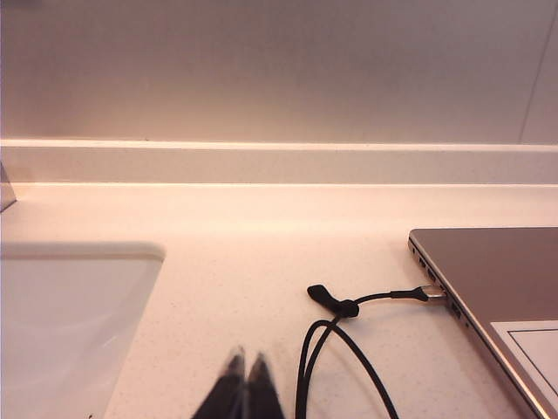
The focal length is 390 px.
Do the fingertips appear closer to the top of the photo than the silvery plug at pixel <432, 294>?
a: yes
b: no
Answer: b
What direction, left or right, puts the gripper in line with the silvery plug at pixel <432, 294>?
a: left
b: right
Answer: b
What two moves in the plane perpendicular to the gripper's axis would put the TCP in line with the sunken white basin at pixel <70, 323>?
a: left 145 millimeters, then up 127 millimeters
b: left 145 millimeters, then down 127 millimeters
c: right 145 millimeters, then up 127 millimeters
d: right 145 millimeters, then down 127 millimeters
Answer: b
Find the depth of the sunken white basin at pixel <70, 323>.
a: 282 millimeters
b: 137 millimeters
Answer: a
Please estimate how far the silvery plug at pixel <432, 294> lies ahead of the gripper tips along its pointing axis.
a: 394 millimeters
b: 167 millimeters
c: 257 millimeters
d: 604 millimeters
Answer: b
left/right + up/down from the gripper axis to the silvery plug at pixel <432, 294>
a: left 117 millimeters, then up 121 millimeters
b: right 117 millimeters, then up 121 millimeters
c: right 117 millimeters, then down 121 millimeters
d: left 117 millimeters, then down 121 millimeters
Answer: c
